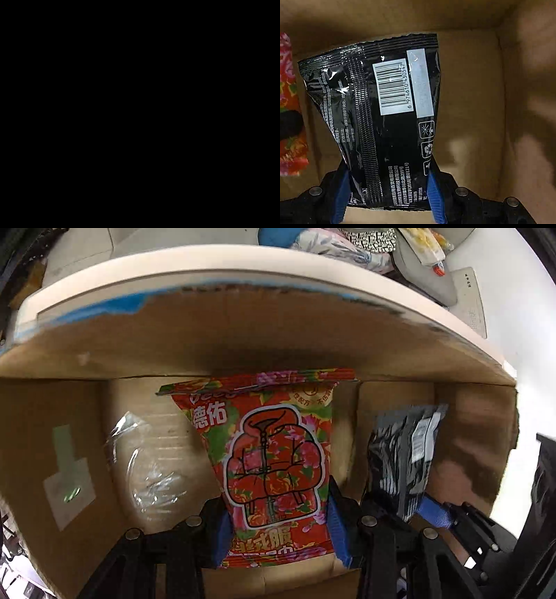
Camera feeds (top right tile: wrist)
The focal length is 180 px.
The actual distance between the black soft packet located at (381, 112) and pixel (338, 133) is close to 2.5 cm.
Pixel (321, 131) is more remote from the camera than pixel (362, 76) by 6.8 cm.
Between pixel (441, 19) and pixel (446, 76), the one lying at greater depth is pixel (446, 76).
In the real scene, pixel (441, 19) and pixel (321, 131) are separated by 13.6 cm, point to point.
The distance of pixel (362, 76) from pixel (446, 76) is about 7.3 cm.
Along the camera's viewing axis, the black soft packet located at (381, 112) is 8.1 cm out.
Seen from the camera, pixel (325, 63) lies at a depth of 7.6 cm.
